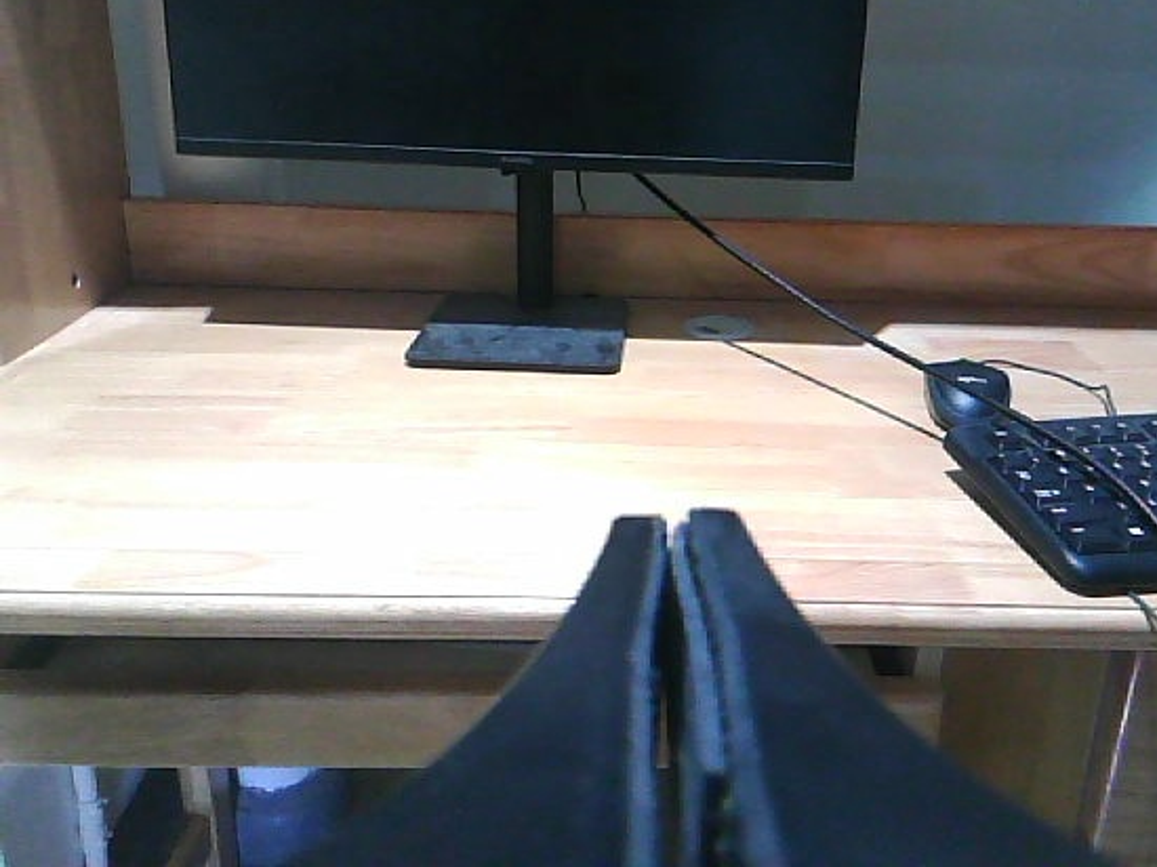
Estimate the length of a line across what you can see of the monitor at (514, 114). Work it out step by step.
Physical size ≈ 53.7 cm
Endpoints: (173, 114), (857, 114)
Apparent size = 857 - 173 = 684 px
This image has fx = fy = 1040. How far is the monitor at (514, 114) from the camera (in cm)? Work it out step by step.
Depth = focal length × physical size / apparent size = 1040 × 53.7 / 684 = 81.6 cm
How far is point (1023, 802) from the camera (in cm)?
65.5
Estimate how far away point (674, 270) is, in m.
1.068
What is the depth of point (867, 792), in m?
0.067
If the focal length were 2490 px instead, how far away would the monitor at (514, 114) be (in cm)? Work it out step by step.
Depth = focal length × physical size / apparent size = 2490 × 53.7 / 684 = 195.5 cm
